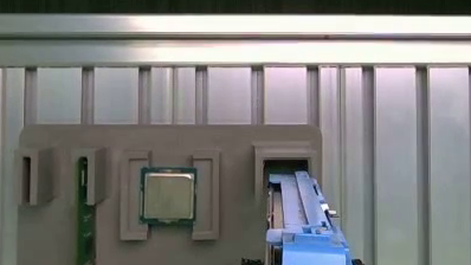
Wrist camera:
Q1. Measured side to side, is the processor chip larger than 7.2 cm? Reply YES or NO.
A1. NO

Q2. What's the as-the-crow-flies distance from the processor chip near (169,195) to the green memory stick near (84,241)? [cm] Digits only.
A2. 6.1

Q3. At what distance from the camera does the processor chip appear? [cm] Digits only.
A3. 30.6

